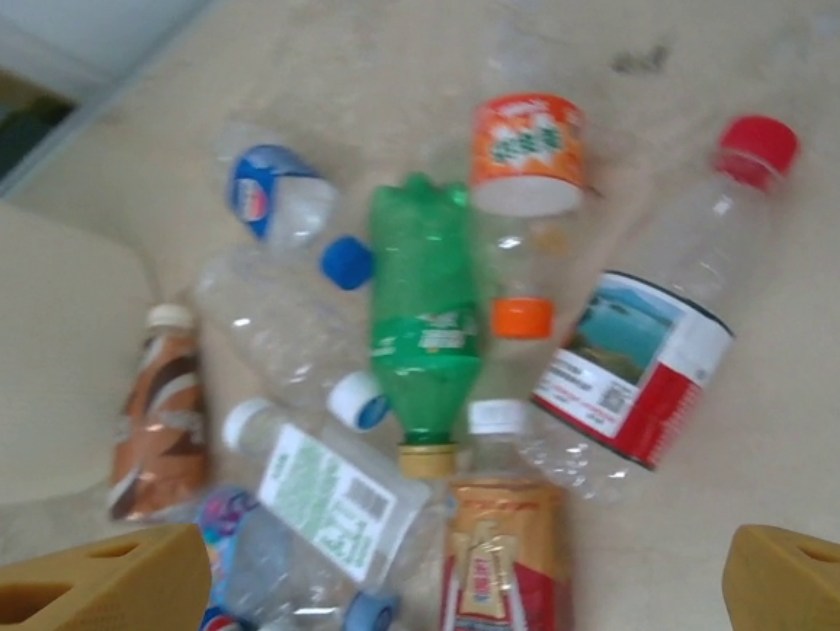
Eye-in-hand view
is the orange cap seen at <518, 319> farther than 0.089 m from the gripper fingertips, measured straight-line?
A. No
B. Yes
B. Yes
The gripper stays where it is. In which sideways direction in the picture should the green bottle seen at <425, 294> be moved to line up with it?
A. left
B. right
B. right
